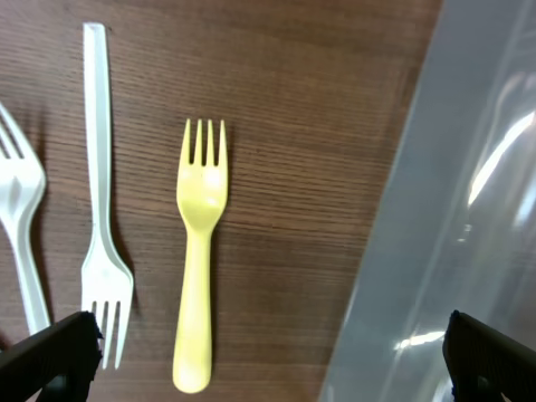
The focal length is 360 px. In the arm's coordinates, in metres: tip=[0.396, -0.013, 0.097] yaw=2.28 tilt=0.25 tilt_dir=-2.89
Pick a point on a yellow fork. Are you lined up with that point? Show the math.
Yellow fork: at (201, 191)
Where the gripper would land: (249, 219)
Gap right in the image ≈ -0.025 m
Gap up in the image ≈ 0.017 m
Image right, in the arm's axes = (cos(yaw), sin(yaw)) = (cos(2.28), sin(2.28)) = (-0.651, 0.759)
Image up, in the arm's axes = (-sin(yaw), cos(yaw)) = (-0.759, -0.651)
Move = gap right * image right + gap up * image up = -0.025 * (-0.651, 0.759) + 0.017 * (-0.759, -0.651) = (0.003, -0.030) m
New position = tip + move = (0.396, -0.013) + (0.003, -0.030) = (0.399, -0.043) m
Distance to move = sqrt(0.003^2 + (-0.030)^2) = 0.030 m
Lined up (within 0.02 m)? 0.030 >= 0.02, so no
